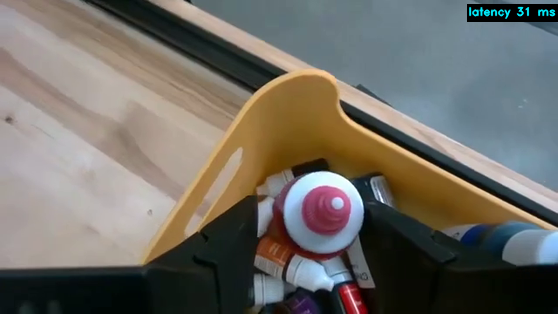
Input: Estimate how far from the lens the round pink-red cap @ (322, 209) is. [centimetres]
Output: Approximately 9.3 cm.
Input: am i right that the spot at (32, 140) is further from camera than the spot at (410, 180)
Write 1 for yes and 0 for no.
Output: 1
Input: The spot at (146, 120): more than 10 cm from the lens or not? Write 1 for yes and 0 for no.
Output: 1
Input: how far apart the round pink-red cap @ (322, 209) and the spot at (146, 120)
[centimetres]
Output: Approximately 16.9 cm.
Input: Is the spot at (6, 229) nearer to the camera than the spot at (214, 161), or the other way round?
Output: The spot at (214, 161).
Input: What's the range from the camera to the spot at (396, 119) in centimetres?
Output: Approximately 20.2 cm.
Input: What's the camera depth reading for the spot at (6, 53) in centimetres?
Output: Approximately 22.6 cm.
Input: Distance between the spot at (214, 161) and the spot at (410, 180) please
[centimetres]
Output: Approximately 11.0 cm.
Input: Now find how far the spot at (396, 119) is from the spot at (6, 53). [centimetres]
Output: Approximately 31.1 cm.
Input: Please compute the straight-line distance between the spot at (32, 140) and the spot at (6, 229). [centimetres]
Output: Approximately 6.3 cm.
